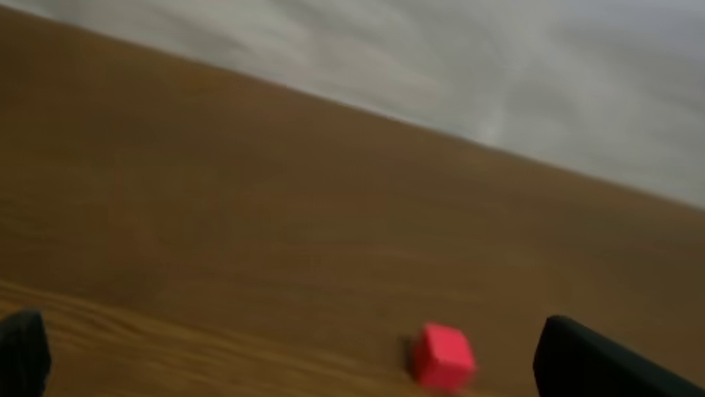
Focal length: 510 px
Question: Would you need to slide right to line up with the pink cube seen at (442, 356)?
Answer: Yep.

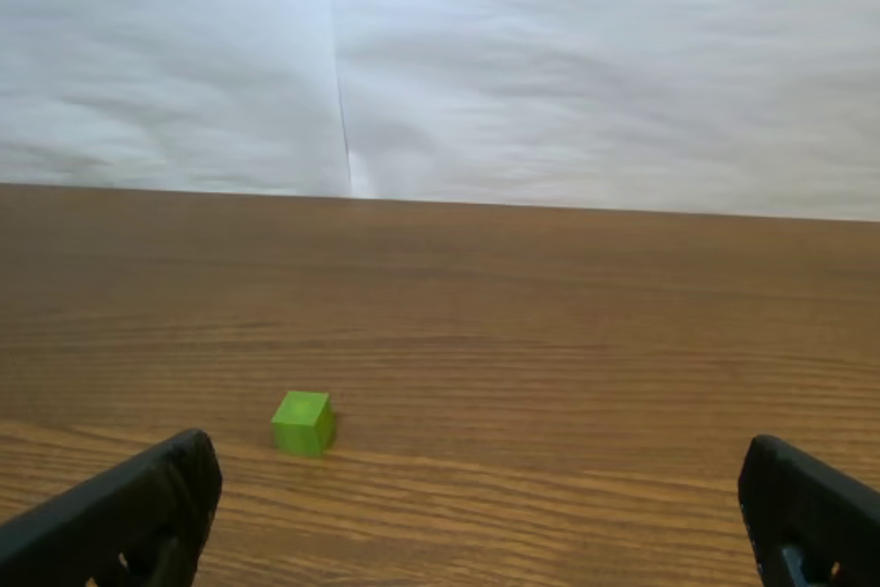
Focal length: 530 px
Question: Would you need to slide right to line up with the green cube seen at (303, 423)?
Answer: Nope.

